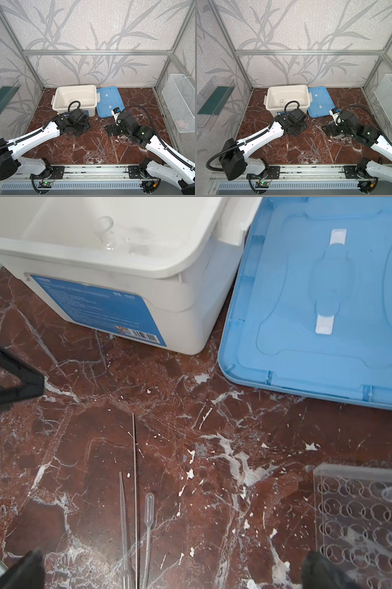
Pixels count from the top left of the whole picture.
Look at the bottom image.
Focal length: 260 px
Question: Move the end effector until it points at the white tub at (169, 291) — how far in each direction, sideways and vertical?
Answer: right: 0.003 meters and up: 0.075 meters

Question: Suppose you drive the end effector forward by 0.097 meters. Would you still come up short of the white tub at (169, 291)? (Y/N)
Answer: Y

